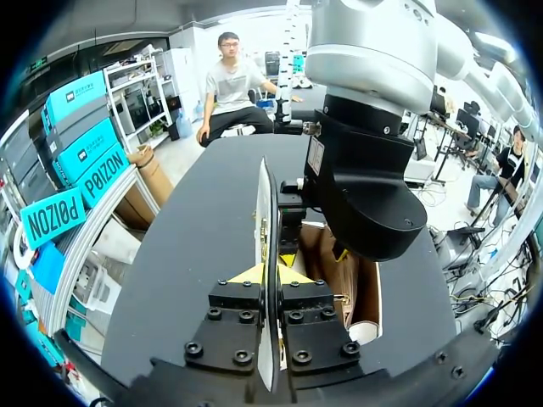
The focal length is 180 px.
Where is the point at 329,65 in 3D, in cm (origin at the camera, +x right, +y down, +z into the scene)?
(3.7, -8.6, 8.5)

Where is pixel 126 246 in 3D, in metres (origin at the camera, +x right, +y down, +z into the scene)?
(-1.006, 0.311, 0.925)

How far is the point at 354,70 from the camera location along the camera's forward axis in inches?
3.01

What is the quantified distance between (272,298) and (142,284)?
1.139 ft

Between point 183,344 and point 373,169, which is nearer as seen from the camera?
point 373,169

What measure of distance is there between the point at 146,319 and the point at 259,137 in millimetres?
702

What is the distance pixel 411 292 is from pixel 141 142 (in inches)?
158.51

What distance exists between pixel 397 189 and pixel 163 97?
412.5 centimetres

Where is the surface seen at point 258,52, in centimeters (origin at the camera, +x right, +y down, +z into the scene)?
(-33.3, -386.4, 347.3)

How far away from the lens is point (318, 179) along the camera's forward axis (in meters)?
0.134

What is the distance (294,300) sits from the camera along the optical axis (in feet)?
0.244

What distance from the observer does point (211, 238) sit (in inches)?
14.04

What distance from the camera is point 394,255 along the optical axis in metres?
0.092

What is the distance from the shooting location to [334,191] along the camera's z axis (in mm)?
109

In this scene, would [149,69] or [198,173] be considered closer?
[198,173]

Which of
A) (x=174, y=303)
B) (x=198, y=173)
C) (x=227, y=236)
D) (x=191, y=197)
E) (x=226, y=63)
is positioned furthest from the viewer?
(x=226, y=63)

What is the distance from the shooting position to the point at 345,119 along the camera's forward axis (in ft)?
0.336

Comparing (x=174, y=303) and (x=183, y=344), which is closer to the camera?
(x=183, y=344)

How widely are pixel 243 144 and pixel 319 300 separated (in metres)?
0.665

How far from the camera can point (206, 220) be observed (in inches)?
15.56

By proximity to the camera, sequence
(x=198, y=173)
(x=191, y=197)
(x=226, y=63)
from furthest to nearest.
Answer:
(x=226, y=63) → (x=198, y=173) → (x=191, y=197)

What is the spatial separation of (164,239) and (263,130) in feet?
4.427

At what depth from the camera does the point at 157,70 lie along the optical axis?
255.2cm
